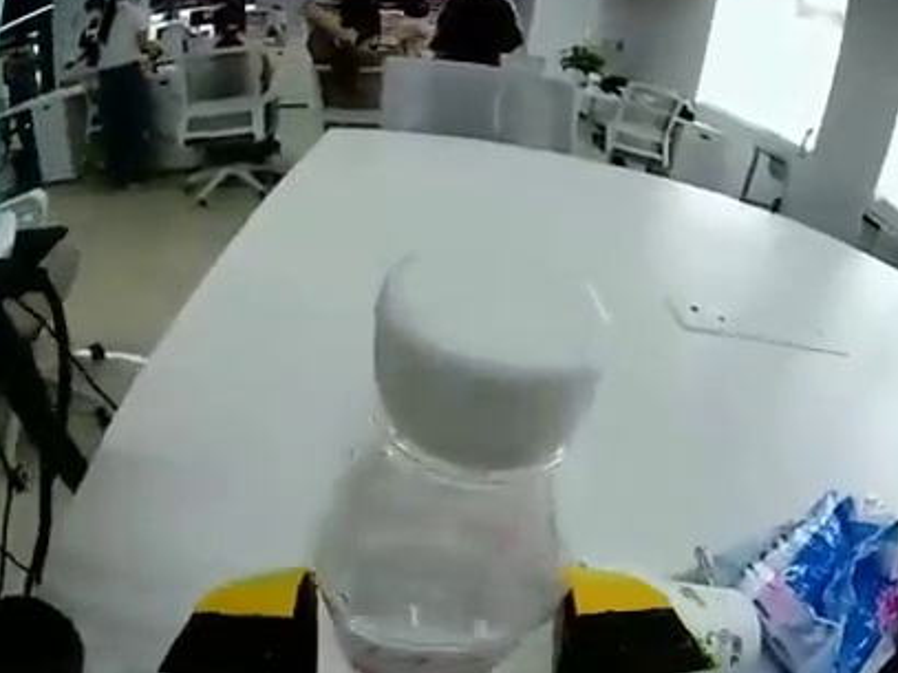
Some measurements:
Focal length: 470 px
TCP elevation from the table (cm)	8.6
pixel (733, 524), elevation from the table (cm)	0.0
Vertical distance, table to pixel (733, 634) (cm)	5.6
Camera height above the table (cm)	20.6
